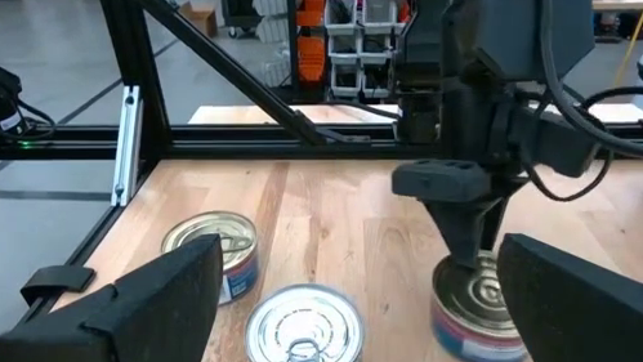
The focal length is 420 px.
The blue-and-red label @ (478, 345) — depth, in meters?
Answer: Around 0.30 m
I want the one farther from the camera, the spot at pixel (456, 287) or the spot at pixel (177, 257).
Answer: The spot at pixel (456, 287)
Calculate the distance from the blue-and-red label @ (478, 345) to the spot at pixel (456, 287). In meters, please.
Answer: Around 0.04 m
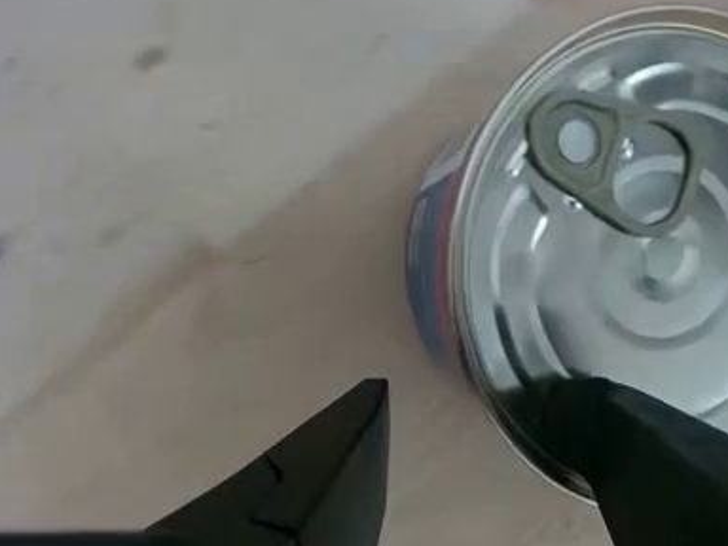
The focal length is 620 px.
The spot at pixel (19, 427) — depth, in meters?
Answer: Around 0.11 m
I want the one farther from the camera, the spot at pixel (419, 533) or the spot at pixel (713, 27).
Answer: The spot at pixel (419, 533)
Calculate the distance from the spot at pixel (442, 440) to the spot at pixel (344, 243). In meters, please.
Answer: Around 0.04 m
